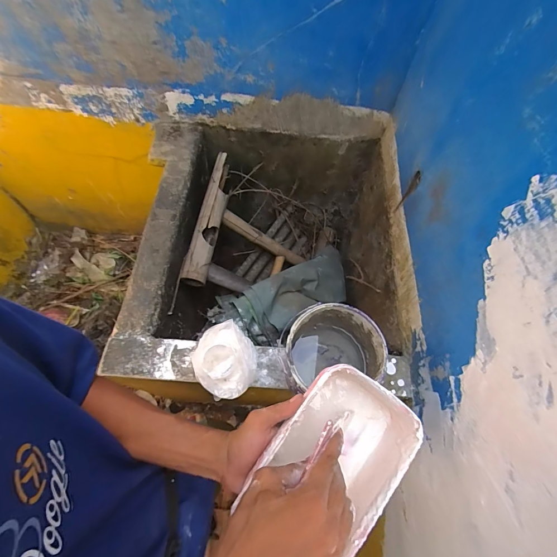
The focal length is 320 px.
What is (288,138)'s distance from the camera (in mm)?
1164

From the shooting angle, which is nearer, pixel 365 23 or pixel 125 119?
pixel 365 23

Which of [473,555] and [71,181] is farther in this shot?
[71,181]

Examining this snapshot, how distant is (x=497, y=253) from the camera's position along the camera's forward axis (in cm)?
49.3

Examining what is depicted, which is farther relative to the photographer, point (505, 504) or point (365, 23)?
point (365, 23)

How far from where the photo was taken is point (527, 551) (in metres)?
0.400

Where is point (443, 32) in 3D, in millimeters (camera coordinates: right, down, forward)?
(386, -573, 747)

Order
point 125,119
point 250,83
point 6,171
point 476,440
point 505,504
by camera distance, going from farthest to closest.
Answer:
point 6,171 → point 125,119 → point 250,83 → point 476,440 → point 505,504

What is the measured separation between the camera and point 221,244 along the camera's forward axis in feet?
5.770

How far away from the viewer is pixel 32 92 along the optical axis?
1.051 m

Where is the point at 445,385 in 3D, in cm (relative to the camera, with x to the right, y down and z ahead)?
(31.6, 20.4, 60.7)

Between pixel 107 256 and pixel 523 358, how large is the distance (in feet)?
5.828

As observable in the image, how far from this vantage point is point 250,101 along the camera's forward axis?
1036 mm

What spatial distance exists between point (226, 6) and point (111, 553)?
1.076 m

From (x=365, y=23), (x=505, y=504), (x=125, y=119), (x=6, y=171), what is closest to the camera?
(x=505, y=504)

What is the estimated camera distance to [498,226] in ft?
1.625

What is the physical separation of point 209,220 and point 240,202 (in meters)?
0.473

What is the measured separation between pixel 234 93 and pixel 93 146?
64.1cm

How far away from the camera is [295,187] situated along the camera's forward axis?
1371 mm

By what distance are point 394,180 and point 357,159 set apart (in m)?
0.306

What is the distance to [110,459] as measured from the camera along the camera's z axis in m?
0.340

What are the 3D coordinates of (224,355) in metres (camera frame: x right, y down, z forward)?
(-0.122, 0.172, 0.716)

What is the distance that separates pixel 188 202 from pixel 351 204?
2.542ft
